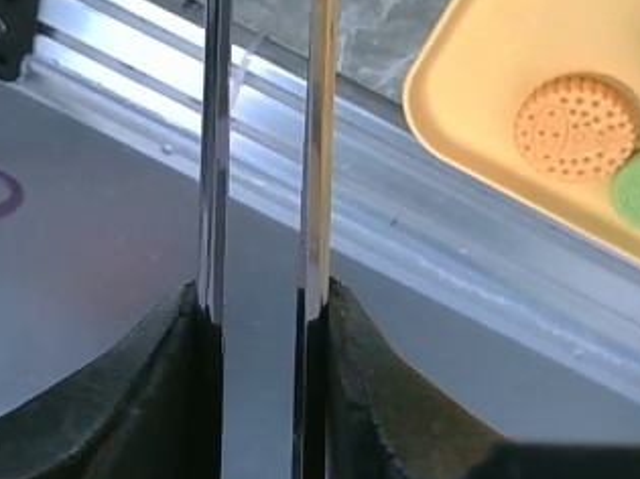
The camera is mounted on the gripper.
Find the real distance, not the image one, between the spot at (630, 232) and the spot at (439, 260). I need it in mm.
Best guess: 94 millimetres.
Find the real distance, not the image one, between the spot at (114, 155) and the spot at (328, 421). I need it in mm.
Best guess: 342 millimetres.
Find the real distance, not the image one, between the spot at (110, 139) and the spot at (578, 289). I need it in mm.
Best guess: 251 millimetres.
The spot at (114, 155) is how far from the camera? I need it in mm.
It's 427 millimetres away.
